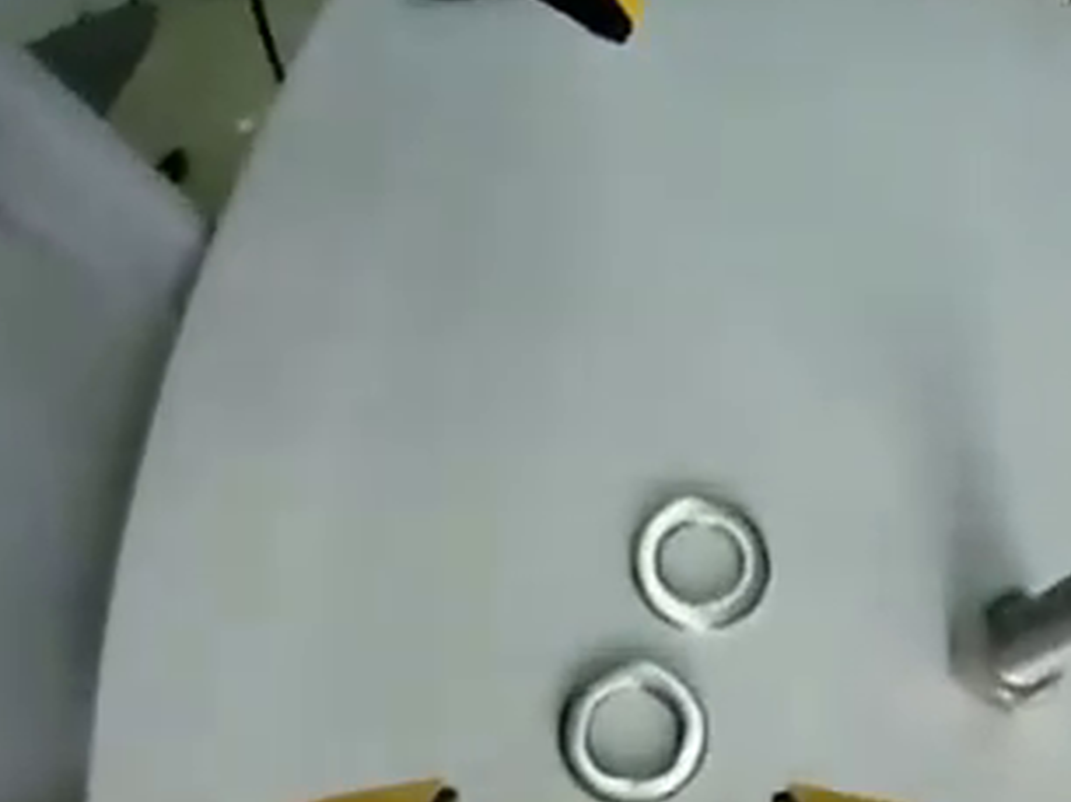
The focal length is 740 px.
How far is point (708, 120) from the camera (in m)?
0.270
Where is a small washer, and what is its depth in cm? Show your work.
Pixel: (635, 681)
Edges: (561, 731), (705, 731)
Apparent span = 705 - 561 = 144 px
Real span: about 3.4 cm
Distance = focal length * real span / apparent span = 740 * 3.4 / 144 = 17.5 cm
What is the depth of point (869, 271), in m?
0.235
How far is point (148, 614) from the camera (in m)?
0.184
